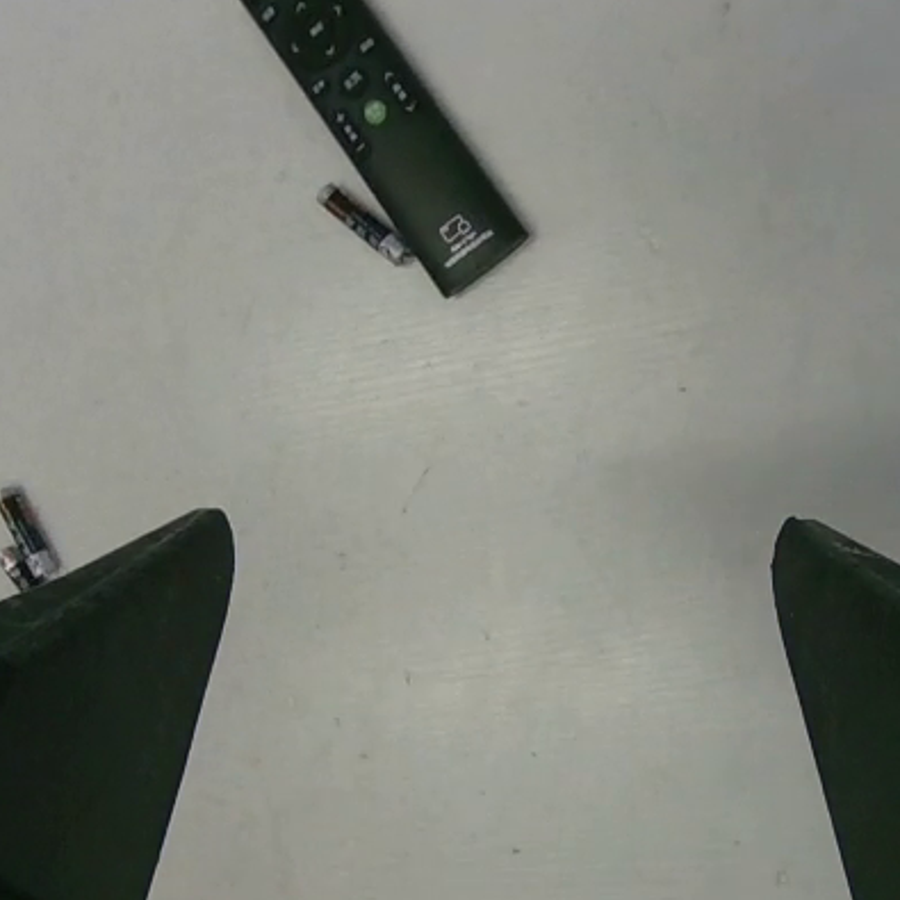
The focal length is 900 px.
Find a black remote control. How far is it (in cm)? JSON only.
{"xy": [454, 217], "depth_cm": 32.9}
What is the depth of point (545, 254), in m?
0.336
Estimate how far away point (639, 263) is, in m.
0.328
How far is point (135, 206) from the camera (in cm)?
37.5
